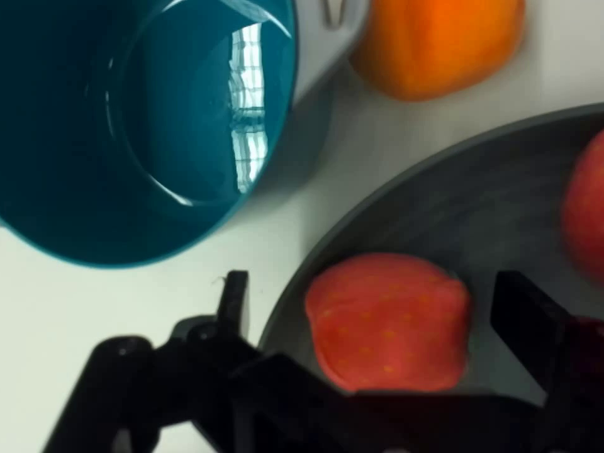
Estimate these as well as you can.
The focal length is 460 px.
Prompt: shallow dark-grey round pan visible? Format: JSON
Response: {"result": true}

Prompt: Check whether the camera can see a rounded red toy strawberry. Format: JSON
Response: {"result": true}

